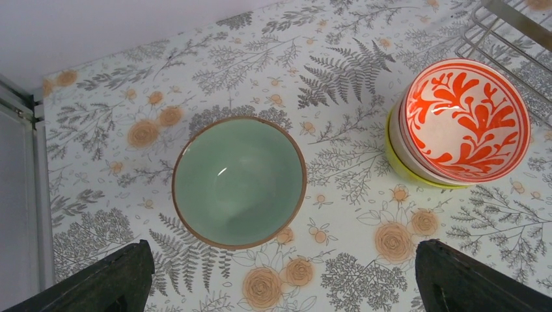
[request] If the image were flipped top to bottom before planning, on which side, right or left, would the red-orange patterned bowl located at x=465, y=115 appear? Answer in JSON.
[reply] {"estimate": "right"}
[request] Which way should the camera pan to push the yellow-green bowl located at x=401, y=169 further from the centre of the view, left or right? Answer in JSON.
[reply] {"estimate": "left"}
